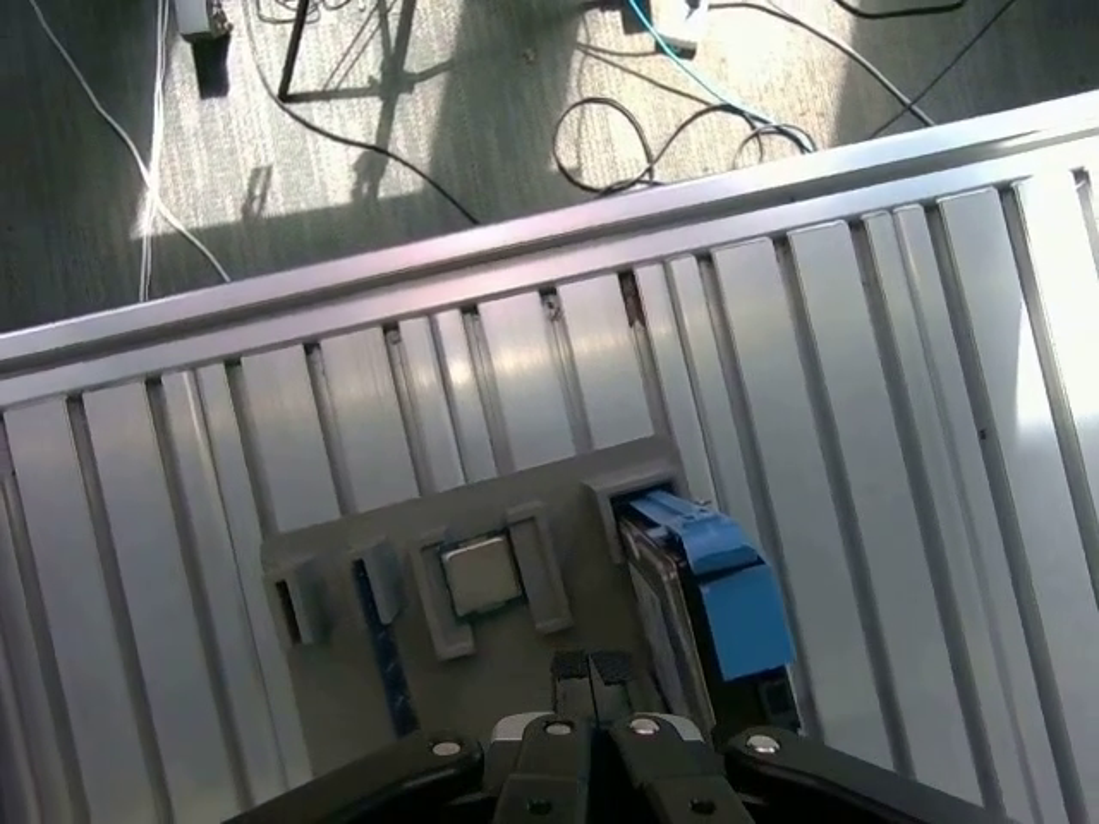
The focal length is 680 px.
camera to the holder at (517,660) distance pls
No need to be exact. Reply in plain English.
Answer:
The photo places the holder at (517,660) at a depth of 32 cm.
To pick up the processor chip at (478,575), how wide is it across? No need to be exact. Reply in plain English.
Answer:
The breadth of the processor chip at (478,575) is about 3 cm.
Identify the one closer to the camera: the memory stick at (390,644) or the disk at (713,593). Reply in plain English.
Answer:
Between the disk at (713,593) and the memory stick at (390,644), the nearer to the camera turns out to be the disk.
